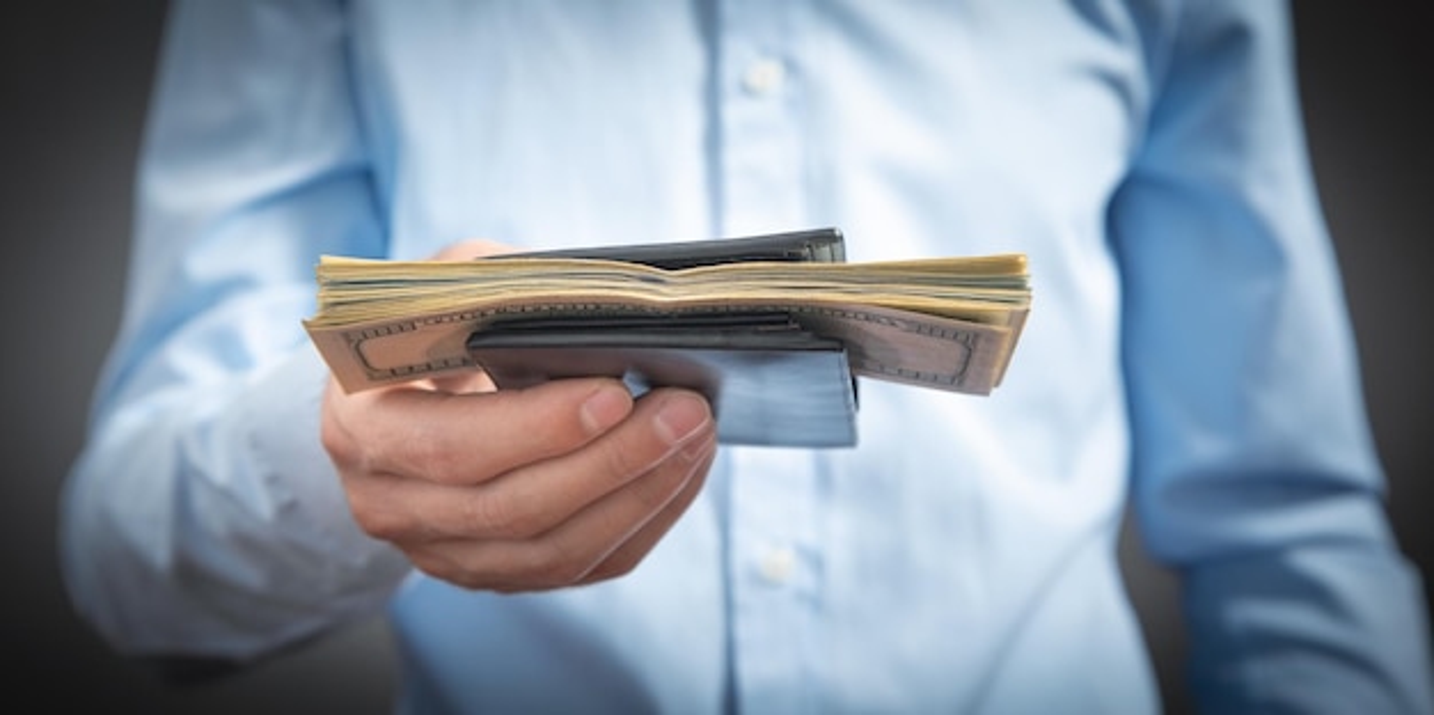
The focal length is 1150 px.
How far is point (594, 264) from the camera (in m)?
0.256
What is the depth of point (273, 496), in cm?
37.9
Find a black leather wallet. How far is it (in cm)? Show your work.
Location: (697, 349)
Endpoints: (473, 335), (848, 367)
Apparent size = √((848 - 473)² + (367 - 335)²) = 376 px
True size ≈ 8.8 cm
Distance from the camera = focal length · true size / apparent size = 1150 · 8.8 / 376 = 26.9 cm
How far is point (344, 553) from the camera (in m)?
0.381
